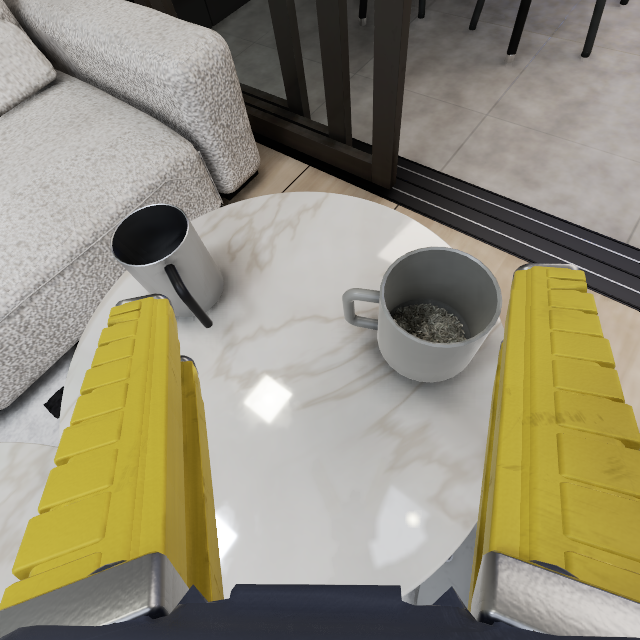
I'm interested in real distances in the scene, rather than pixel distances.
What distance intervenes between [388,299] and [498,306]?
11.6 centimetres

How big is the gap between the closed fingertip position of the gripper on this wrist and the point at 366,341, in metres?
0.320

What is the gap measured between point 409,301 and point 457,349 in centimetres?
13.7

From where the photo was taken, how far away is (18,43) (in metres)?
1.106

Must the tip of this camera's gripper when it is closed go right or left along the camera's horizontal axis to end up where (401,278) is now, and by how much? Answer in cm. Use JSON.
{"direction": "right", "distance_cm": 8.0}

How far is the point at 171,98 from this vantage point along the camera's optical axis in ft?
3.274

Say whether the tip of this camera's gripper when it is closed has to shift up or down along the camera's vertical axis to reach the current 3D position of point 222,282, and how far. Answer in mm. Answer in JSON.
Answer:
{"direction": "up", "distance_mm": 55}

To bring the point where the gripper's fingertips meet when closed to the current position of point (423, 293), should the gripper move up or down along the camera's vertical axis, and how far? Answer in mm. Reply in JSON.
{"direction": "up", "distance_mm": 34}

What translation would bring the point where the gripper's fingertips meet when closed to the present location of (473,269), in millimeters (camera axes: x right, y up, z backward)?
(144, 53, -220)

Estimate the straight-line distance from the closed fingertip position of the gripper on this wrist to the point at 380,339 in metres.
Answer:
0.264

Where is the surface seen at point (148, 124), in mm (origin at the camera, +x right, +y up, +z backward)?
(-493, 562, -1068)

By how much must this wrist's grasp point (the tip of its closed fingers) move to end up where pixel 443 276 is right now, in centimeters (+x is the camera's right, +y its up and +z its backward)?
(12.7, 5.0, -25.7)

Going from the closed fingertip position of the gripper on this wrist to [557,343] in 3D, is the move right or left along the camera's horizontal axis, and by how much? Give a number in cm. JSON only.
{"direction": "right", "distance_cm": 5.0}

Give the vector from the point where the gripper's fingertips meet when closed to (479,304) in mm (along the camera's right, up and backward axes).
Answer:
(158, 19, -239)

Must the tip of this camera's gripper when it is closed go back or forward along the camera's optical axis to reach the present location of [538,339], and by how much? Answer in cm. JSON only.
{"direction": "back", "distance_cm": 5.5}

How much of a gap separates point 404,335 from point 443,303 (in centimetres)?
14.1

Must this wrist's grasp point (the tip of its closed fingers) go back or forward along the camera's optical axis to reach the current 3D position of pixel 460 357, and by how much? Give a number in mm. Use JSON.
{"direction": "forward", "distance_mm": 201}

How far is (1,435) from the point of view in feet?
3.307

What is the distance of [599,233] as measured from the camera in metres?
1.103

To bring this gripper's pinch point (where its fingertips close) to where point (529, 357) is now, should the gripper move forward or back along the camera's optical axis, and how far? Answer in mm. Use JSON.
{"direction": "back", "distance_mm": 59}
